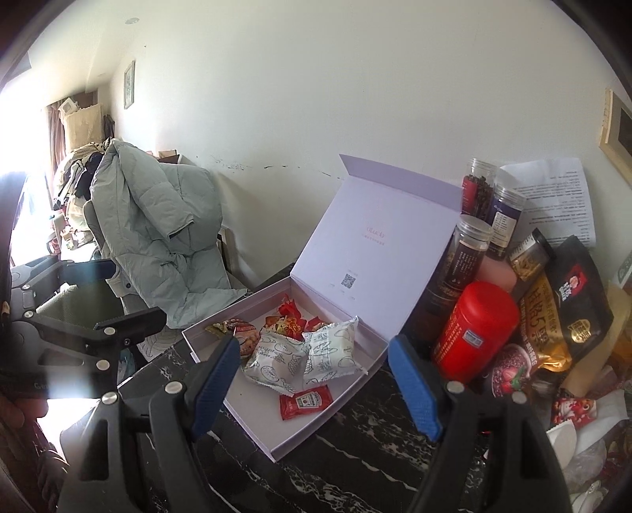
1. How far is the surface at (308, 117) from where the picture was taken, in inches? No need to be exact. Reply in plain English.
Looking through the camera, the surface at (308, 117) is about 20 in away.
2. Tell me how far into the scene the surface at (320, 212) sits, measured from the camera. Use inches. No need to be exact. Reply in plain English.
Looking through the camera, the surface at (320, 212) is about 25 in away.
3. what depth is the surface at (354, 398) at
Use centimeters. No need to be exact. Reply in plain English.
The distance between the lens and the surface at (354, 398) is 32 cm.
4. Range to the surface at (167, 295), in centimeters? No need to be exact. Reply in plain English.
Seen from the camera, the surface at (167, 295) lies at a depth of 69 cm.
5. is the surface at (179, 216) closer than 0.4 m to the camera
No.
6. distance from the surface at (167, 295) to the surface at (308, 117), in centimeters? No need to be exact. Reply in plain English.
The vector from the surface at (167, 295) to the surface at (308, 117) has a length of 68 cm.
